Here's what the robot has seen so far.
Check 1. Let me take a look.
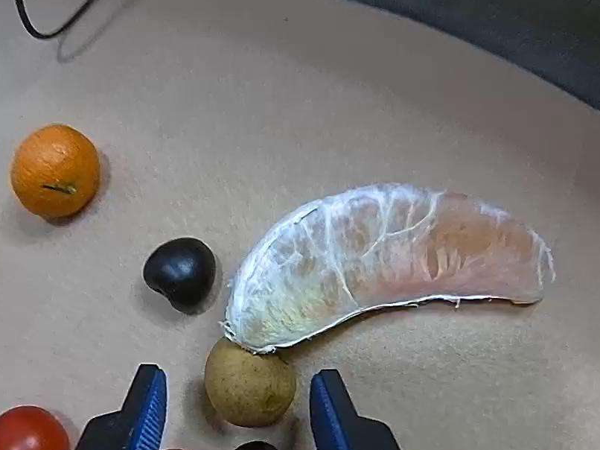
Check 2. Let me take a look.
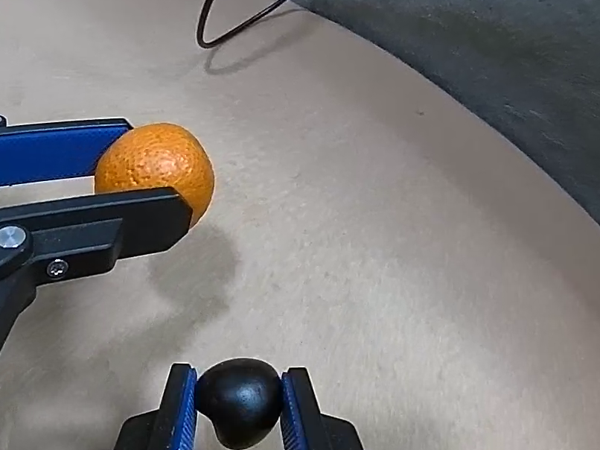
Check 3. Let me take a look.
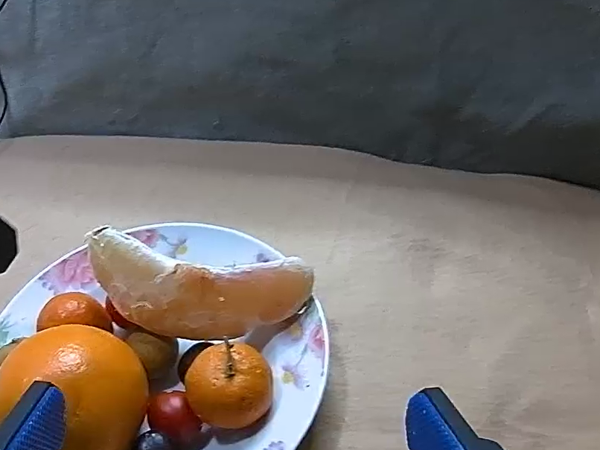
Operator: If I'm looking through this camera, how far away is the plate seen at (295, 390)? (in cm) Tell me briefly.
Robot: Roughly 18.8cm.
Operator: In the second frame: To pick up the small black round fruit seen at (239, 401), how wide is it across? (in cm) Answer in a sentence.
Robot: That'd be about 2.1cm.
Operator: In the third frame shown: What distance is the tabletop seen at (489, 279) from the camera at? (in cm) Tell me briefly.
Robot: Somewhere near 24.6cm.
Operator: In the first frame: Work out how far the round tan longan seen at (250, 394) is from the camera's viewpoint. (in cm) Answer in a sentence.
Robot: The camera is 12.6cm from the round tan longan seen at (250, 394).
